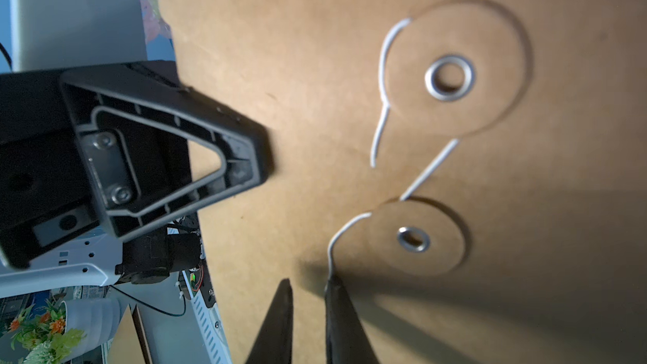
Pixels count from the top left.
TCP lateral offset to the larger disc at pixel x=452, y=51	2.8 centimeters right.
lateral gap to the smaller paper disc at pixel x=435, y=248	3.3 centimeters right.
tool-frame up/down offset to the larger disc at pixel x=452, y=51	8.1 centimeters up.
